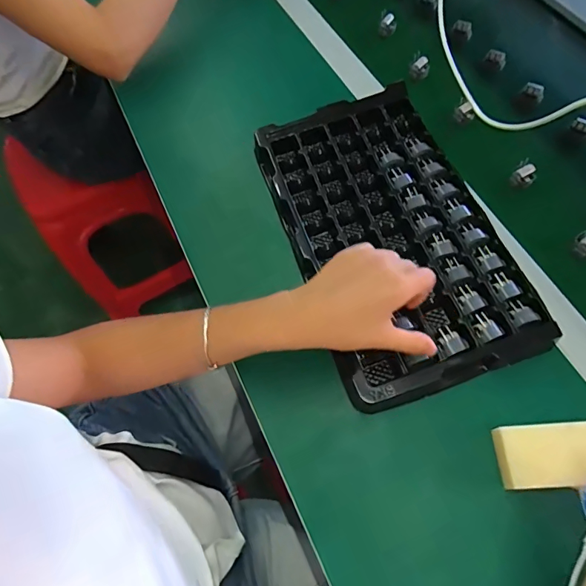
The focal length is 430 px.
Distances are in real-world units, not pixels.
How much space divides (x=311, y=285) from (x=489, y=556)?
0.887 ft

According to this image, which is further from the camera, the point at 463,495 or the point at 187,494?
the point at 187,494

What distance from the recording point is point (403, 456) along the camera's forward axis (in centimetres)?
40.9

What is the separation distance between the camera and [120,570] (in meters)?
0.266

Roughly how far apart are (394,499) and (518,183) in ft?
1.255

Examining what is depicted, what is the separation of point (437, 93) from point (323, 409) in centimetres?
46.8

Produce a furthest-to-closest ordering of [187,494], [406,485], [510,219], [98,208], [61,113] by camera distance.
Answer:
[98,208], [61,113], [510,219], [187,494], [406,485]

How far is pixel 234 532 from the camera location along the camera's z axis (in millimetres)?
457

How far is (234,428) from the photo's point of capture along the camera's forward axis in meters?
0.582

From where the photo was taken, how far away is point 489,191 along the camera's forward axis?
0.524 m

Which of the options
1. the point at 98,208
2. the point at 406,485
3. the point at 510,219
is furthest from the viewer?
the point at 98,208

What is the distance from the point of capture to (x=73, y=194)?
2.911 ft

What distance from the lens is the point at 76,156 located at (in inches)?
31.74

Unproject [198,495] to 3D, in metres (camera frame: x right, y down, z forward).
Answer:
(-0.100, 0.215, 0.456)

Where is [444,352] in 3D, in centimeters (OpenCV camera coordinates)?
(14.6, 5.7, 41.4)

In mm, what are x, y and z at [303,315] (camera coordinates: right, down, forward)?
(9, 19, 368)

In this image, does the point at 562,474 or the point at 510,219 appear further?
the point at 510,219

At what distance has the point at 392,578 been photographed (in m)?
0.370

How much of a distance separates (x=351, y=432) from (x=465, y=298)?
0.175 metres

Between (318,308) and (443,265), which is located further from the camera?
(443,265)

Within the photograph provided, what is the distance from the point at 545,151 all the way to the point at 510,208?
2.86 inches

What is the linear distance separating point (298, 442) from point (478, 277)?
24.6 cm

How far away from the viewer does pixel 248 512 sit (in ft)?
1.824
